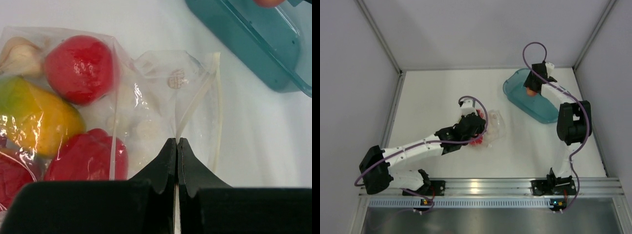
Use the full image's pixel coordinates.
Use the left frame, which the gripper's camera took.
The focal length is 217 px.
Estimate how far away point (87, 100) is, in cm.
23.2
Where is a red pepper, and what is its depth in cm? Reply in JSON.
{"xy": [87, 157], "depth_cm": 21.2}
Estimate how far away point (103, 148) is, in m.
0.22
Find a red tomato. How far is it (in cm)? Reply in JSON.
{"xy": [80, 68], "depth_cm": 21.6}
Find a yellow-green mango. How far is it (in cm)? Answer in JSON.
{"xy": [29, 116], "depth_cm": 19.2}
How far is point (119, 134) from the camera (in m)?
0.26
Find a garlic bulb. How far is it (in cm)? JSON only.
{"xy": [17, 57], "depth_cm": 22.8}
